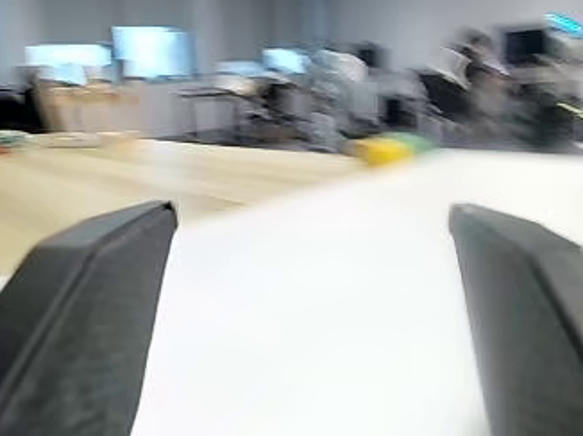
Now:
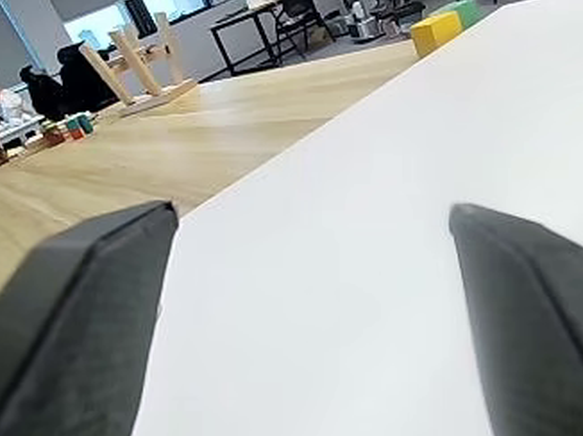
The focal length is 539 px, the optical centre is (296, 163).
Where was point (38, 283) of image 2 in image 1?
on the gripper
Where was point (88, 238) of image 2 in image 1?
on the gripper
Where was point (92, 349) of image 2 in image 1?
on the gripper
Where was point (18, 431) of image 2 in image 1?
on the gripper
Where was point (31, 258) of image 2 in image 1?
on the gripper
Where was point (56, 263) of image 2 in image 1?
on the gripper
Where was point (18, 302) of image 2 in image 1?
on the gripper
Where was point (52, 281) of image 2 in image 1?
on the gripper
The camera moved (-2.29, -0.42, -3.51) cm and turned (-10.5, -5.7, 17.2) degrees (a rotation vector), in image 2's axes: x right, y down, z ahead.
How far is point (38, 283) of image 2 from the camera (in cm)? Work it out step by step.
In image 1: it moves with the camera, so can't triangulate
Estimated depth ≈ 6.7 cm
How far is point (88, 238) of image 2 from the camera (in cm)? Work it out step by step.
In image 1: it moves with the camera, so can't triangulate
Estimated depth ≈ 7.4 cm
